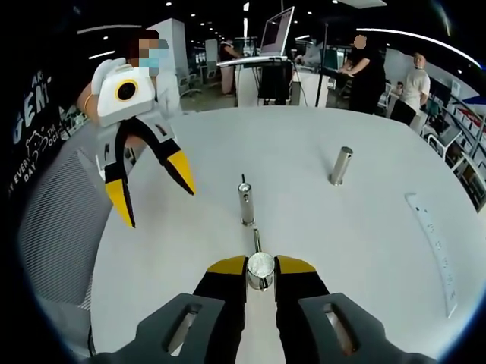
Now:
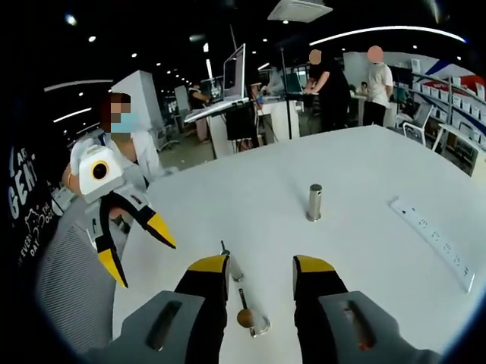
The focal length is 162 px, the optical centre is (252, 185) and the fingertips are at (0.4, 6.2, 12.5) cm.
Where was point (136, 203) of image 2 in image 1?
[159, 134]
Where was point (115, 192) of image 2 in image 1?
[137, 119]
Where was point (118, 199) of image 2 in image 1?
[139, 127]
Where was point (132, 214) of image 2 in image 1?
[151, 147]
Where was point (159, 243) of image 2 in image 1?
[175, 185]
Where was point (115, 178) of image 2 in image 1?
[142, 102]
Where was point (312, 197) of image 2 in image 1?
[341, 159]
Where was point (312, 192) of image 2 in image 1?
[342, 154]
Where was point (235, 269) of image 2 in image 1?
[251, 210]
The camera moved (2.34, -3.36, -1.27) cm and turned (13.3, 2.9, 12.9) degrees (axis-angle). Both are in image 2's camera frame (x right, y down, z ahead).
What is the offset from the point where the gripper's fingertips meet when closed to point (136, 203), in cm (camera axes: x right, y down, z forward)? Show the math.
Same point in image 1: (159, 134)
Lens distortion: too large to triangulate
Depth by eye ≈ 17.7 cm
Right of the camera ≈ -15.9 cm
Down from the camera ≈ 2.5 cm
Offset = (right, down, depth) - fingertips = (-15.9, 2.5, 17.7) - (0.4, 6.2, 12.5) = (-16.3, -3.7, 5.2) cm
Would closing now pinch that exact spot? no
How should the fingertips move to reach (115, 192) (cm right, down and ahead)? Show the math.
Same point in image 1: (137, 119)
Lens distortion: too large to triangulate
Depth by eye ≈ 17.0 cm
Right of the camera ≈ -20.0 cm
Down from the camera ≈ 1.1 cm
Offset = (right, down, depth) - fingertips = (-20.0, 1.1, 17.0) - (0.4, 6.2, 12.5) = (-20.4, -5.1, 4.5) cm
Would closing now pinch that exact spot? no
